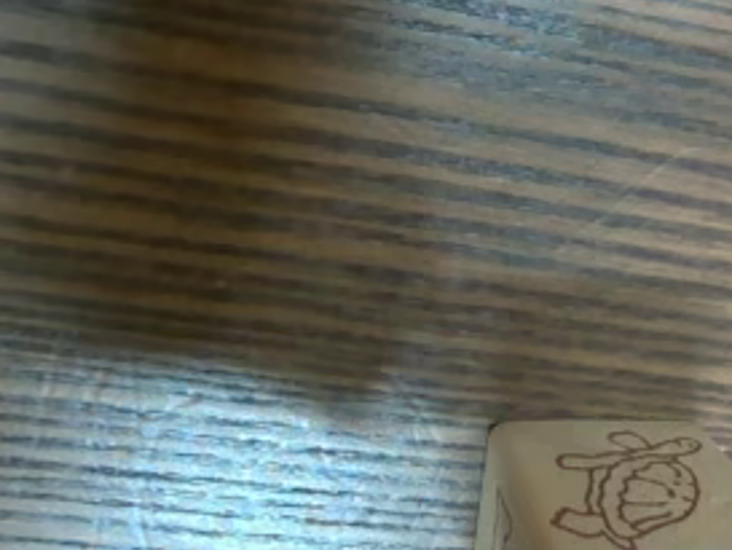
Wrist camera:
| the spot at (x=414, y=52) observed depth (centimetres) | 9.8 |
| the spot at (x=545, y=148) observed depth (centimetres) | 10.3 |
| the spot at (x=315, y=296) z-depth (centimetres) | 10.7 |
| viewer distance to the spot at (x=71, y=100) (centimetres) | 9.8 |
| the spot at (x=462, y=435) camera range (centimetres) | 11.5 |
| range to the spot at (x=604, y=218) (centimetres) | 10.6 |
| camera depth of the spot at (x=36, y=462) (centimetres) | 11.2 |
